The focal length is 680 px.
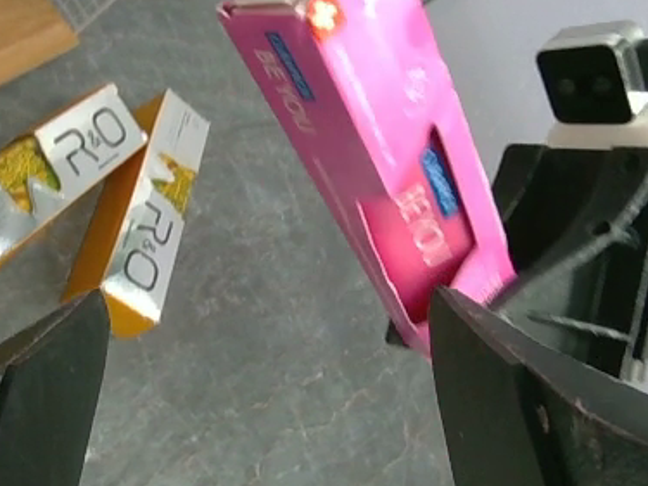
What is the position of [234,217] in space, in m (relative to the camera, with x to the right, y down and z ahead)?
(-0.079, -0.023, 0.584)

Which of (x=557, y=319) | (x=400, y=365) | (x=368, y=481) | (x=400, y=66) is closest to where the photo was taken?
(x=400, y=66)

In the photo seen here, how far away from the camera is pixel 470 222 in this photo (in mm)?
229

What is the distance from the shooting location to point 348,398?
628 mm

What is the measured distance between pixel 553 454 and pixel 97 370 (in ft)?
0.301

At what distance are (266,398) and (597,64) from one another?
349 millimetres

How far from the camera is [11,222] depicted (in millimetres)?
357

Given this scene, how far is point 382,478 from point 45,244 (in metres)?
0.376

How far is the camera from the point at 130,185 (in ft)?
1.456

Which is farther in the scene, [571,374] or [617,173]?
[617,173]

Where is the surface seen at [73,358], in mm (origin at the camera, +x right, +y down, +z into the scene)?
(-46, 21, 122)

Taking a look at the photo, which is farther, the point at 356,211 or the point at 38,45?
the point at 38,45

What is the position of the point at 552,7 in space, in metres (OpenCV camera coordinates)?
(0.302, -0.312, 0.911)

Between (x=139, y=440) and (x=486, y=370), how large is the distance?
0.360 meters

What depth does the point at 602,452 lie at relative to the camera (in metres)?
0.075

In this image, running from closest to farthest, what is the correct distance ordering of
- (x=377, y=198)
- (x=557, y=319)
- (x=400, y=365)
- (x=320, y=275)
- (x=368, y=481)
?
(x=377, y=198)
(x=557, y=319)
(x=368, y=481)
(x=320, y=275)
(x=400, y=365)

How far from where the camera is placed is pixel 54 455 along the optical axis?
4.39 inches

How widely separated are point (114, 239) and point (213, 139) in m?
0.208

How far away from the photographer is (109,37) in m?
0.533

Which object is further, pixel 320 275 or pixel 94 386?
pixel 320 275

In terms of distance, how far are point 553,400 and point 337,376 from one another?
1.798 feet

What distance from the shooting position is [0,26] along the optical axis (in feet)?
1.412

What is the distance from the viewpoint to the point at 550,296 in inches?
10.48
